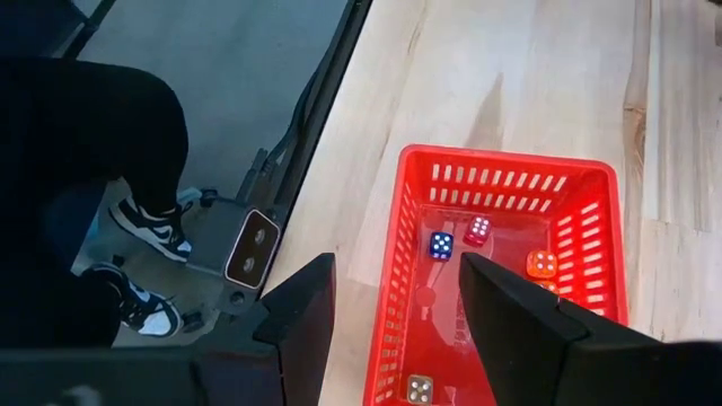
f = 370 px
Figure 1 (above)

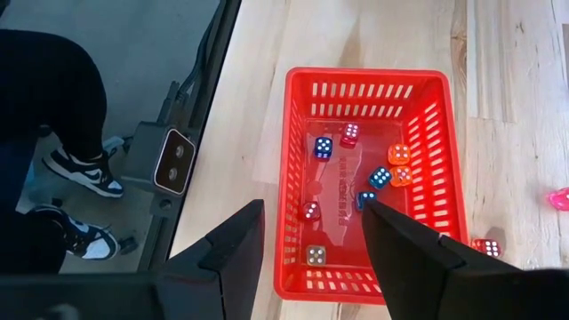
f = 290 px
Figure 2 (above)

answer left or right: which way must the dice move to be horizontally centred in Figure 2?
left
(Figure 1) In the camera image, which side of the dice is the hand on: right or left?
left
